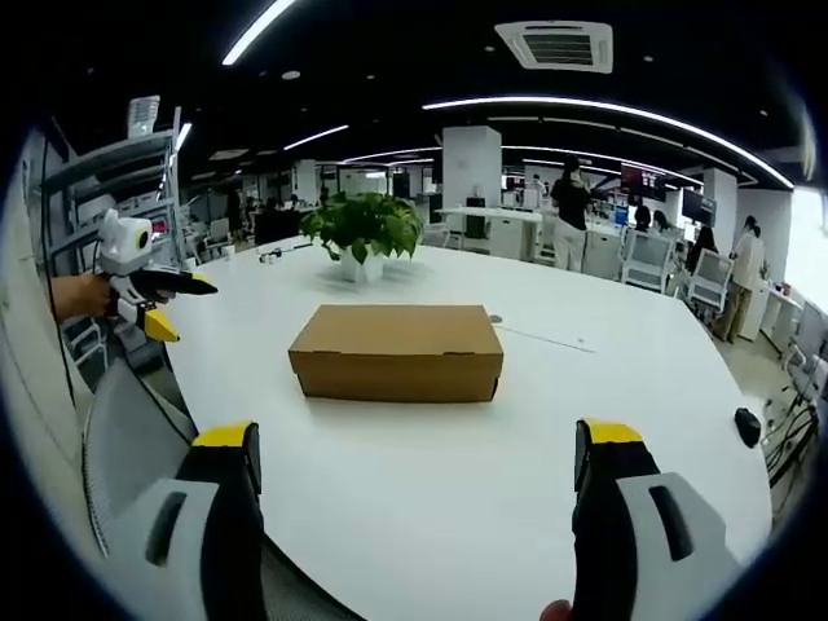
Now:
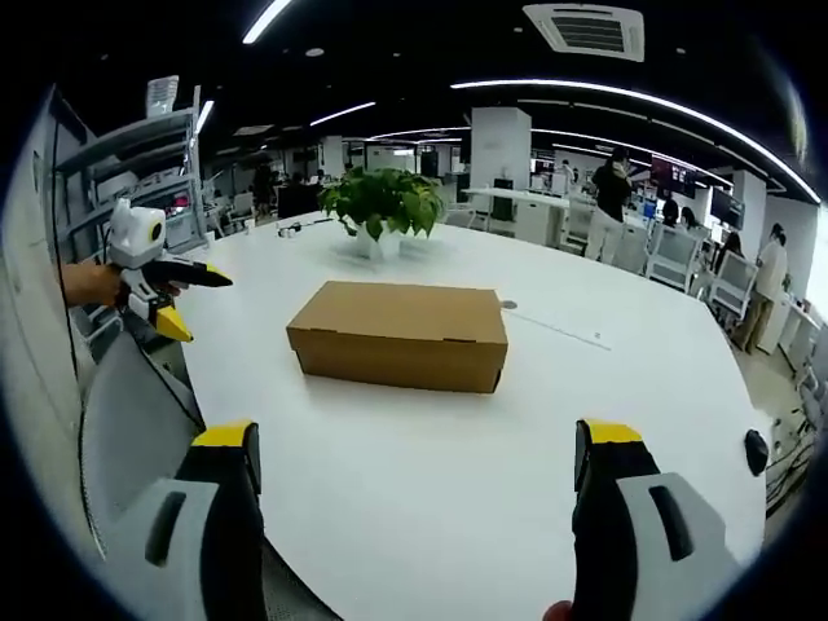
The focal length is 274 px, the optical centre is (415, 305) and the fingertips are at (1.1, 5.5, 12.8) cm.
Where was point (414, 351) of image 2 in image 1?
[415, 366]
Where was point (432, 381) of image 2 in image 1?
[431, 394]
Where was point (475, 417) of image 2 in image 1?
[473, 426]
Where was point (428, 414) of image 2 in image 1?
[431, 426]
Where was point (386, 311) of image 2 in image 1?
[383, 331]
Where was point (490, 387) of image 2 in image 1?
[488, 395]
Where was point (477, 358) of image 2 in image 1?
[475, 369]
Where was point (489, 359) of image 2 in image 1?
[487, 369]
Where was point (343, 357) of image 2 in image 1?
[344, 377]
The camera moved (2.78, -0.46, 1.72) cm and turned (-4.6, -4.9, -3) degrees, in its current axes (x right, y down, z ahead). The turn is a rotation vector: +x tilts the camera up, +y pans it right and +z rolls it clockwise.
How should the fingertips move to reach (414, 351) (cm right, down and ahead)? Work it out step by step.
Same point in image 1: (415, 366)
Lens distortion: small
Without the rotation = (415, 366) rotated by (4.6, 4.9, 3) degrees = (436, 344)
Shift in x = 436 - 414 = 22 px
Pixels from centre = 436 - 415 = 21 px
Depth = (focal length * move right - pixels from centre * move ahead) / shift = (274 * 2.78 - 21 * 1.72) / 22 = (761.72 - 36.12) / 22 = 725.6 / 22 = 33.0 cm
Right of the camera = (x - centre x) * depth / focal length = (414 - 415) * 33.0 / 274 = -0.1 cm
Down from the camera = (y - centre y) * depth / focal length = (351 - 305) * 33.0 / 274 = 5.5 cm
From the fingertips = (right, down, depth) - fingertips = (-0.1, 5.5, 33.0) - (1.1, 5.5, 12.8) = (-1.2, 0.0, 20.2) cm
If I closed now, would that point be between the fingertips? no
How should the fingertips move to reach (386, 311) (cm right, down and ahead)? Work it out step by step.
Same point in image 1: (383, 331)
Lens distortion: small
Without the rotation = (383, 331) rotated by (4.6, 4.9, 3) degrees = (406, 308)
Shift in x = 406 - 386 = 20 px
Pixels from centre = 406 - 415 = -9 px
Depth = (focal length * move right - pixels from centre * move ahead) / shift = (274 * 2.78 - (-9) * 1.72) / 20 = (761.72 - (-15.48)) / 20 = 777.2 / 20 = 38.9 cm
Right of the camera ≈ -4.2 cm
Down from the camera ≈ 0.7 cm
From the fingertips = (right, down, depth) - fingertips = (-4.2, 0.7, 38.9) - (1.1, 5.5, 12.8) = (-5.3, -4.8, 26.1) cm
If I closed now, would that point be between the fingertips? no
